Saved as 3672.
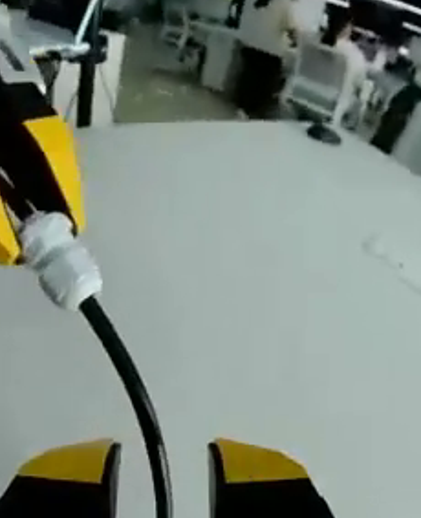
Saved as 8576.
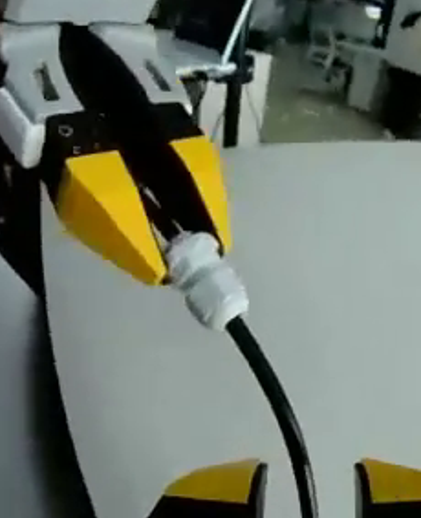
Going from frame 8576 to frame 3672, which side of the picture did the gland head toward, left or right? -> Left
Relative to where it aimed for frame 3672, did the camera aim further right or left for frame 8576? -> Left
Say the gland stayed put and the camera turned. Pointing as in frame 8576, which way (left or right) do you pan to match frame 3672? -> Right
